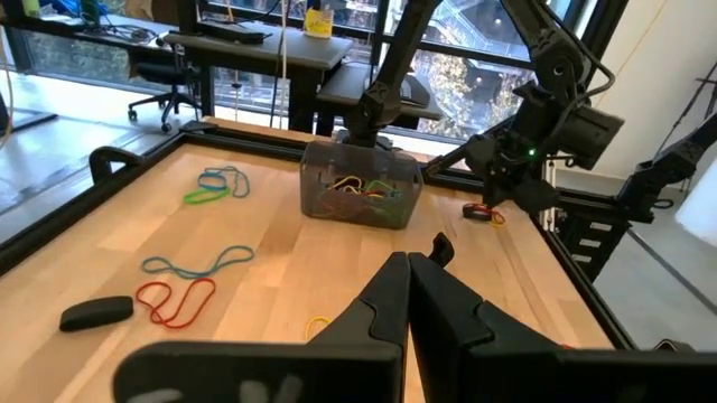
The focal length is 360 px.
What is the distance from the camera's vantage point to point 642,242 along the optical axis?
2.56m

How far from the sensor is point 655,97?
2.77 meters

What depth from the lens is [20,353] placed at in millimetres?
317

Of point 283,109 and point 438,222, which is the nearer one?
point 438,222

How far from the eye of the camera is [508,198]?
0.62 m

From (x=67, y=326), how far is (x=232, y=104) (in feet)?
9.28

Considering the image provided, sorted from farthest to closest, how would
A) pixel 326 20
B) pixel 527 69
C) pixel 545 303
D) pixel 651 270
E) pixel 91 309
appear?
pixel 527 69, pixel 651 270, pixel 326 20, pixel 545 303, pixel 91 309

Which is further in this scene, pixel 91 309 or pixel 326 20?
pixel 326 20

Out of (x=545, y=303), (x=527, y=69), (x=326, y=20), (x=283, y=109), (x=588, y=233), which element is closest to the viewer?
(x=545, y=303)

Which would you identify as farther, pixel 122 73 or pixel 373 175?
pixel 122 73

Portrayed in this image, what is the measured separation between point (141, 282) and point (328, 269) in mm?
218

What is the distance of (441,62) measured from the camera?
3.21 m

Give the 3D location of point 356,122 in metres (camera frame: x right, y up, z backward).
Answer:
(-0.010, 0.159, -0.699)

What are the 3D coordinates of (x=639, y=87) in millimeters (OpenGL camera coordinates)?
(2068, 876, -2674)

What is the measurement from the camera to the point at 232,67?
990mm

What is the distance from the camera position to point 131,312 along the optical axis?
36.5 cm

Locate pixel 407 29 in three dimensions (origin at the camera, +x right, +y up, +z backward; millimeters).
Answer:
(76, 294, -604)

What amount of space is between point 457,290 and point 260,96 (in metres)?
3.21

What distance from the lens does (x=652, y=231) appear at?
2748 mm

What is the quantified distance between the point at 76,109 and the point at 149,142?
868 mm

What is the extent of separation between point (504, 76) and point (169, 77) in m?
2.80

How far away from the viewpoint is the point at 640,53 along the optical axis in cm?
254.1

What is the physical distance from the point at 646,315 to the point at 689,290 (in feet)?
1.76
